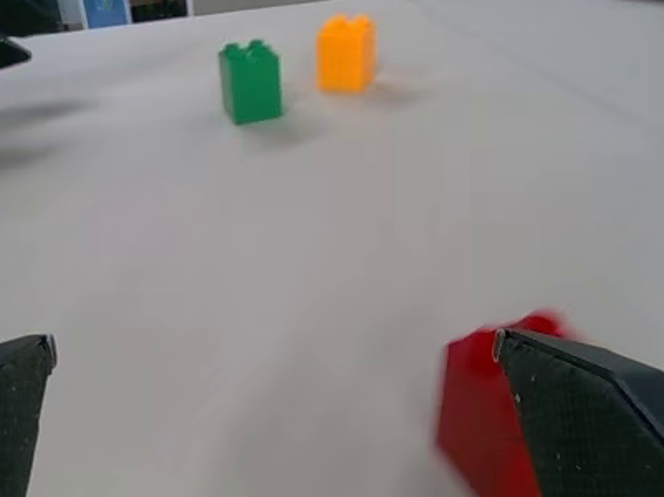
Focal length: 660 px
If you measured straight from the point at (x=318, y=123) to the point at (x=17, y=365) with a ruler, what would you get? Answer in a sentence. It comes to 34.2 centimeters.
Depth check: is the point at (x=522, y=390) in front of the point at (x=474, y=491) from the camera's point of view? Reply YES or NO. YES
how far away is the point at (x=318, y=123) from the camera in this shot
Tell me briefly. Around 41.1 centimeters.
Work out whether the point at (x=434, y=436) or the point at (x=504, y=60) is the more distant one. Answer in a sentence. The point at (x=504, y=60) is farther.
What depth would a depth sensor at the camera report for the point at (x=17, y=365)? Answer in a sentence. That's 8.3 centimeters.
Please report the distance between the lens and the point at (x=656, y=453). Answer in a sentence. That's 7.0 centimeters.
